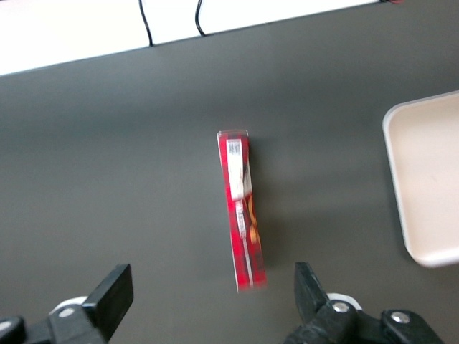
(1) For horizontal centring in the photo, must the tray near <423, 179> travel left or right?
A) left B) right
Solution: A)
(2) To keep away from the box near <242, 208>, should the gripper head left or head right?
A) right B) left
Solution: B)
